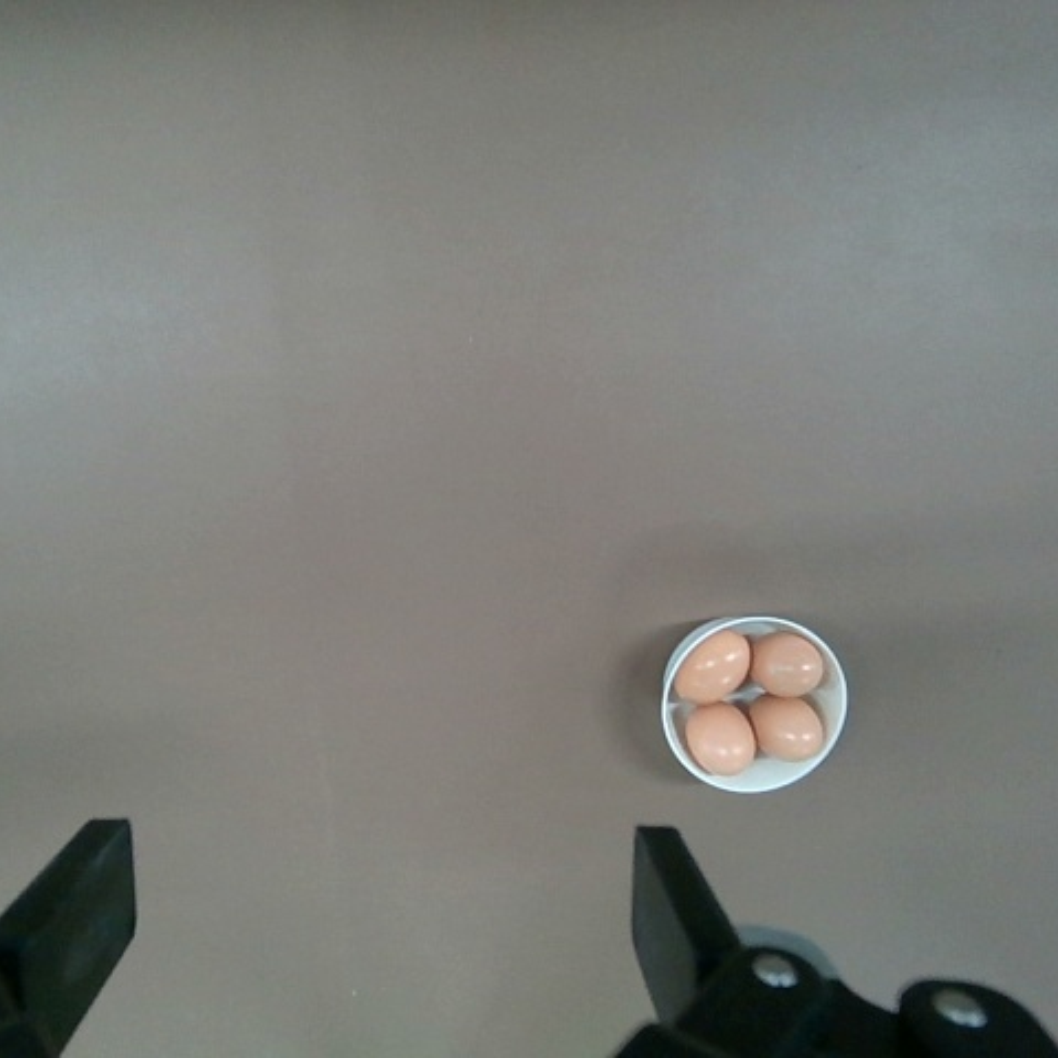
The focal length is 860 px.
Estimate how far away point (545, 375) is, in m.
0.56
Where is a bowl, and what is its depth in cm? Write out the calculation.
Location: (772, 772)
Opposite edges: (662, 704), (845, 704)
Size in the image = 845 − 662 = 183 px
True size ≈ 11.5 cm
Depth = focal length × true size ÷ size in the image = 860 × 11.5 ÷ 183 = 54.0 cm
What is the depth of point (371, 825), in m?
0.61
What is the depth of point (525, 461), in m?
0.57
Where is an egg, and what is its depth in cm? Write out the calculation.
Location: (713, 671)
Opposite edges: (685, 699), (744, 640)
Size in the image = √((744 − 685)² + (699 − 640)²) = 83 px
True size ≈ 5.3 cm
Depth = focal length × true size ÷ size in the image = 860 × 5.3 ÷ 83 = 54.9 cm
